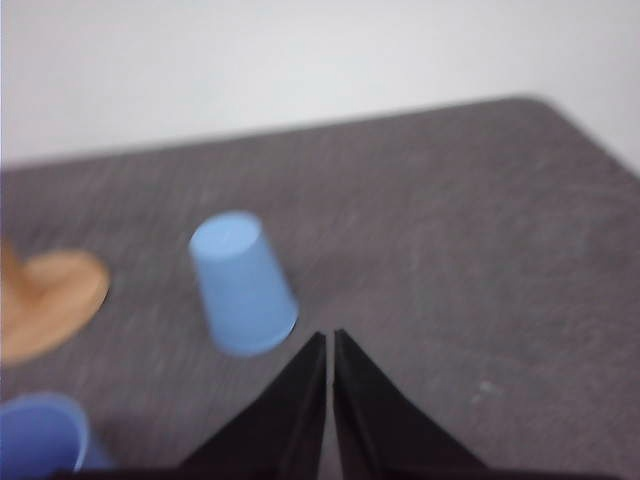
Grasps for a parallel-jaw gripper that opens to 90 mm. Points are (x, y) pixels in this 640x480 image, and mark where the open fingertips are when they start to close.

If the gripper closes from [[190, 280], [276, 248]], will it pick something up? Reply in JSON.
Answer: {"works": true}

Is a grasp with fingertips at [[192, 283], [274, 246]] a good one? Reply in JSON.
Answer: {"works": true}

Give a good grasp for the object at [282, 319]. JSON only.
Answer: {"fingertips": [[185, 284], [284, 253]]}

